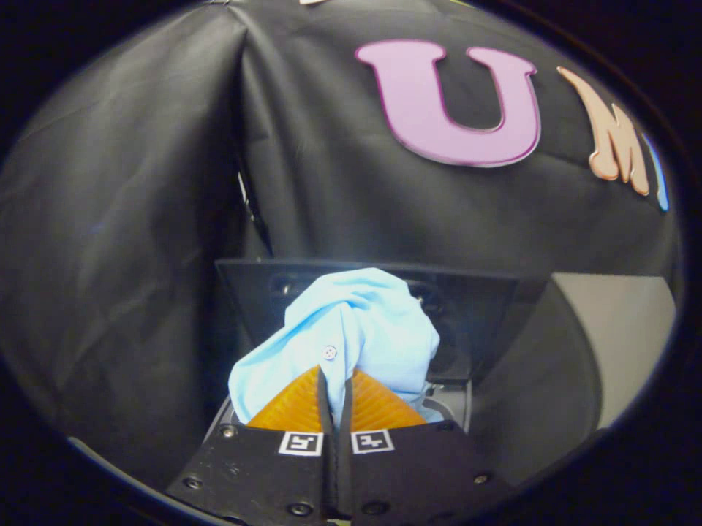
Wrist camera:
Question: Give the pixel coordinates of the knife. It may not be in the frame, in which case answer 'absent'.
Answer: absent

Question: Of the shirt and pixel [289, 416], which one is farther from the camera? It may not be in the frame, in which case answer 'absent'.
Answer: The shirt.

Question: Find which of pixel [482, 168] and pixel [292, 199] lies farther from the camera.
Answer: Pixel [292, 199].

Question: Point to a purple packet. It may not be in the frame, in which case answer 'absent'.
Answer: absent

